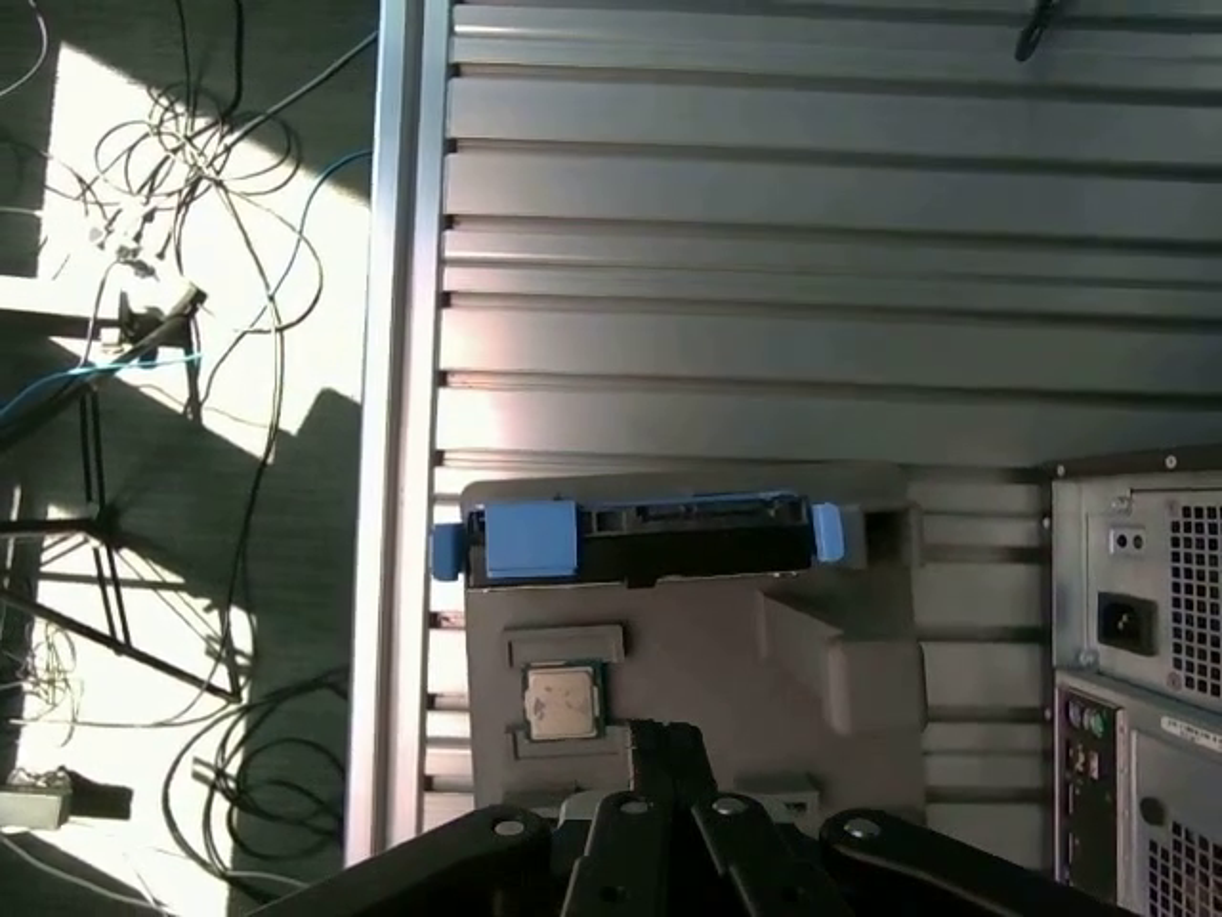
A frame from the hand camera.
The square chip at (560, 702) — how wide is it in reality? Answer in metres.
My estimate is 0.035 m.

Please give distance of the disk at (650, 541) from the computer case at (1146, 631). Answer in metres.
Around 0.247 m, point to point.

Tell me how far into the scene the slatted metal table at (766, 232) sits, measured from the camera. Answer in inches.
15.1 in, roughly.

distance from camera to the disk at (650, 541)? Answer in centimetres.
Around 21.9 cm.

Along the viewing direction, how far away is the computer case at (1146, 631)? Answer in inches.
Maybe 12.7 in.

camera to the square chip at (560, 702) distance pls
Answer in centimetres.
About 35.0 cm from the camera.

